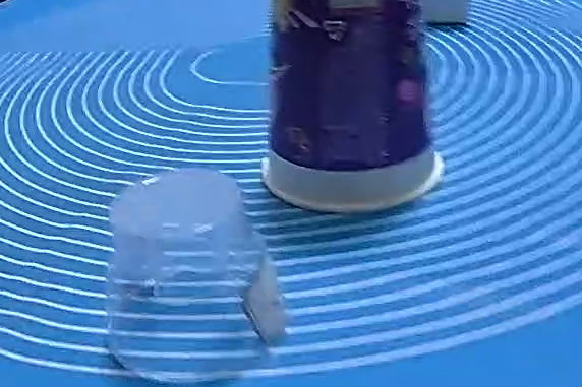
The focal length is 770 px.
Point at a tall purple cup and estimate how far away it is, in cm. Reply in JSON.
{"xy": [348, 147], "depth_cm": 30.0}
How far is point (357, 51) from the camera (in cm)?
28.1
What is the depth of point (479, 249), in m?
0.291
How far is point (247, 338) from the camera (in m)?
0.248
